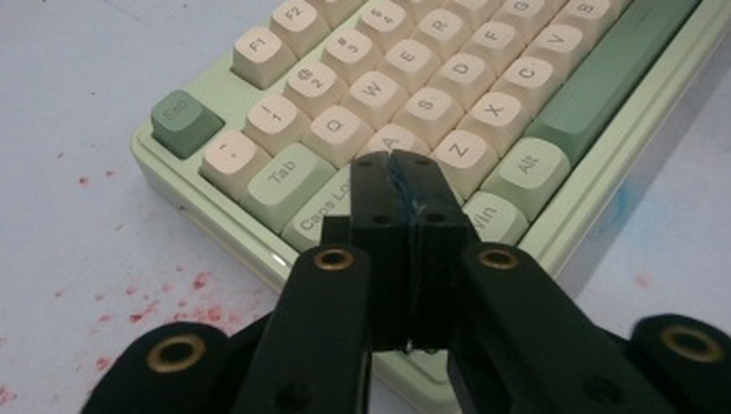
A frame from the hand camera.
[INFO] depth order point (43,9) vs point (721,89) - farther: point (43,9)
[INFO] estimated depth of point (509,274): 7.2 cm
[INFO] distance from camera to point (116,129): 21.1 cm
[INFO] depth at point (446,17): 16.6 cm
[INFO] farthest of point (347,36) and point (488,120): point (347,36)
